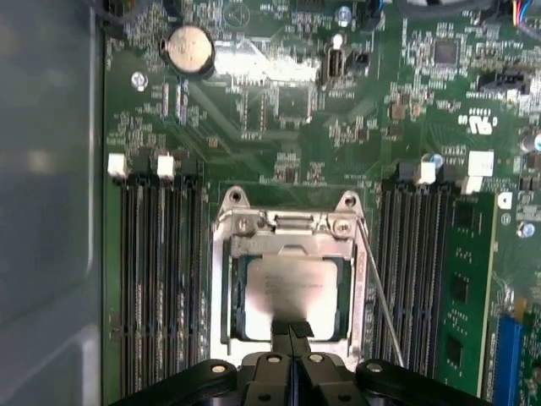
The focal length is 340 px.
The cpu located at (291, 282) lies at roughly 6.3 in from the camera.
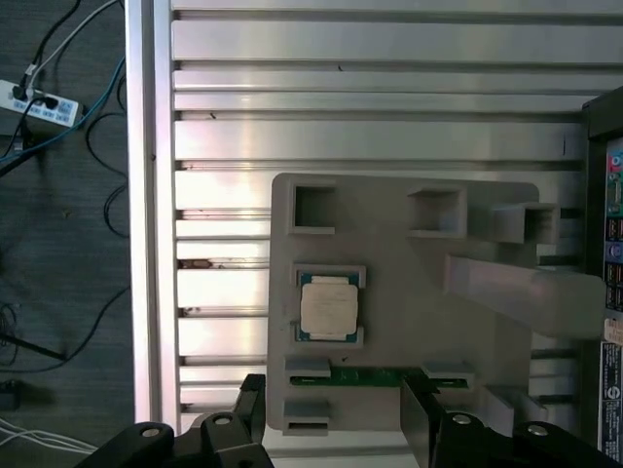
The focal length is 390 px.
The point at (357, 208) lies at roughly 12.1 in from the camera.
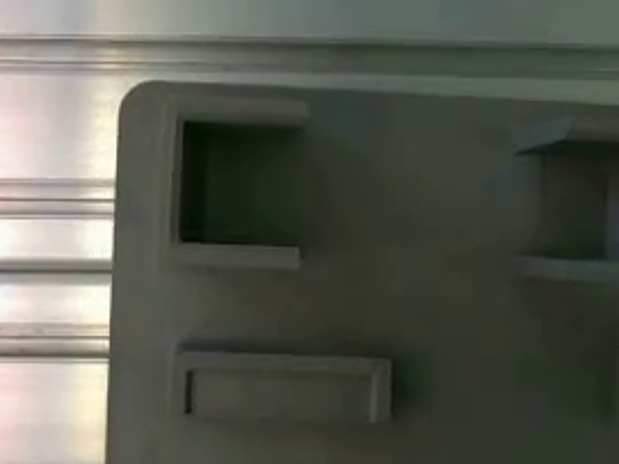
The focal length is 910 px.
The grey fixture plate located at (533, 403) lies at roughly 10.0 in from the camera.
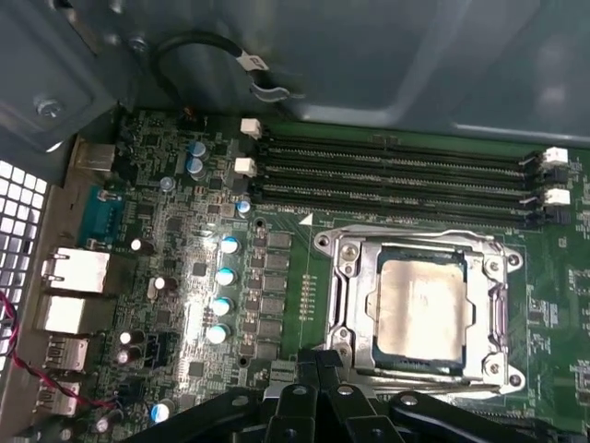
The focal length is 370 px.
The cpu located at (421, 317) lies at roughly 6.6 in from the camera.
